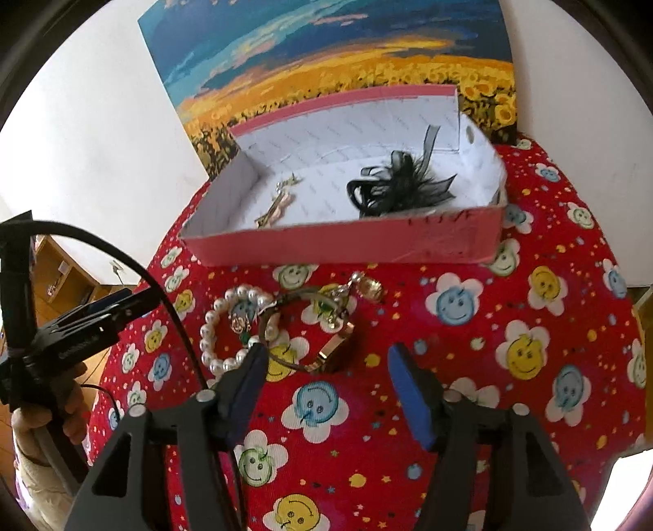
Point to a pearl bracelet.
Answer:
[229, 327]

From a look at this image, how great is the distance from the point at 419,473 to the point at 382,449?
2.6 cm

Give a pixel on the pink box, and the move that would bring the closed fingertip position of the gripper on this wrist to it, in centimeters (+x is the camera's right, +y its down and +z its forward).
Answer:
[343,245], offset (1.0, -6.2, 4.1)

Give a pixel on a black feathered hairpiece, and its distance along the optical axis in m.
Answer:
(398, 184), 0.165 m

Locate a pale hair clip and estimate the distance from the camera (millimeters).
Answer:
(278,208), 251 millimeters

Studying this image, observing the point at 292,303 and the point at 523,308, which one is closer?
the point at 523,308

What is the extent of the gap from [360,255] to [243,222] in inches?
6.26

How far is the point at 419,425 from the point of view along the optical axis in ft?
0.23

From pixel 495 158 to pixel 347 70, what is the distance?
0.21m

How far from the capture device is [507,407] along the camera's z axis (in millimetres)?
100

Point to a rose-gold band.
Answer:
[331,345]

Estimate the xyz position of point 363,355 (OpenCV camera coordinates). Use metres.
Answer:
(0.022, 0.045, 0.149)

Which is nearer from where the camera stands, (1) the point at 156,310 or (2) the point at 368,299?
(2) the point at 368,299

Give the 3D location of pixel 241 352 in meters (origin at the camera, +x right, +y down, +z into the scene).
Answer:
(-0.061, 0.049, 0.165)

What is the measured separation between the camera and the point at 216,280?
0.23m

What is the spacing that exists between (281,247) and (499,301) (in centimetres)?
16.2

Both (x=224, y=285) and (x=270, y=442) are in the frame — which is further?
(x=224, y=285)

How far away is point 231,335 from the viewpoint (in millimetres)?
191

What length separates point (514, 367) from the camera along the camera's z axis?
112 mm

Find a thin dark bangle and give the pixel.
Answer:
[286, 323]

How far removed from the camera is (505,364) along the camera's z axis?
4.53 inches

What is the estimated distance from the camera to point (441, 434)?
2.36 inches

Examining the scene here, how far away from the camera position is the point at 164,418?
0.204ft
